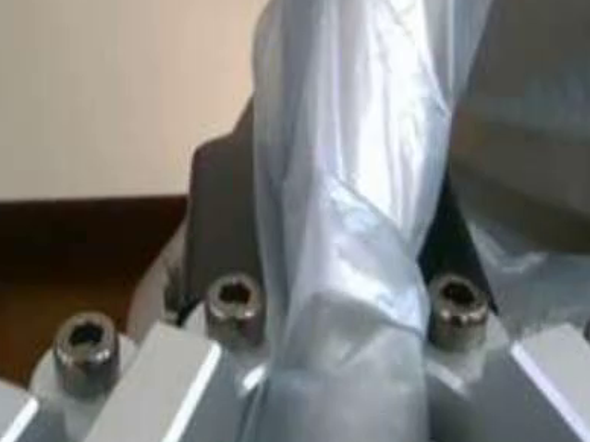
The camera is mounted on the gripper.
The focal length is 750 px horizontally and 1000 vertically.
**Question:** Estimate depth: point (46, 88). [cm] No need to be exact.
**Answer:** Close to 31 cm.

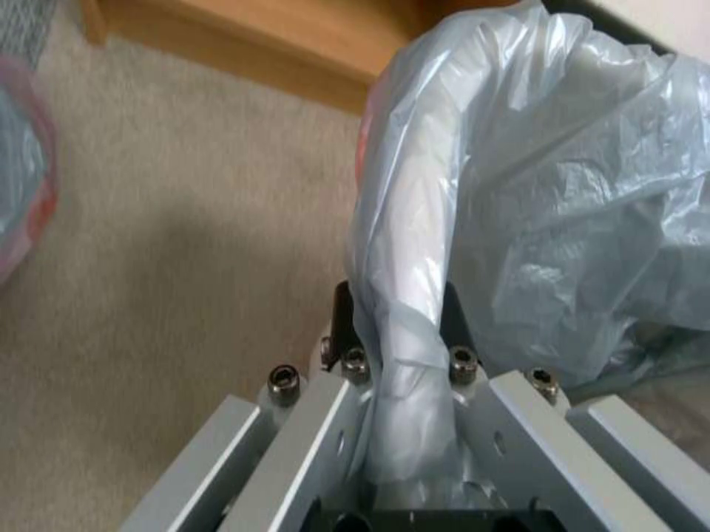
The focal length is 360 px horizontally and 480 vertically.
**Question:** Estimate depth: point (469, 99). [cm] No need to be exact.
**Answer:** Close to 12 cm.

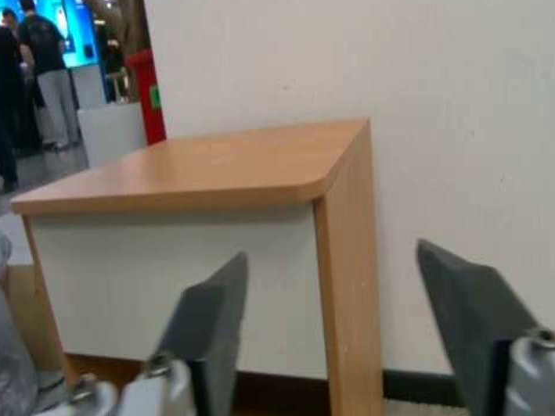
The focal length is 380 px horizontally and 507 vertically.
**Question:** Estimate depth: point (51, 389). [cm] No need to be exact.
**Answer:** Close to 98 cm.

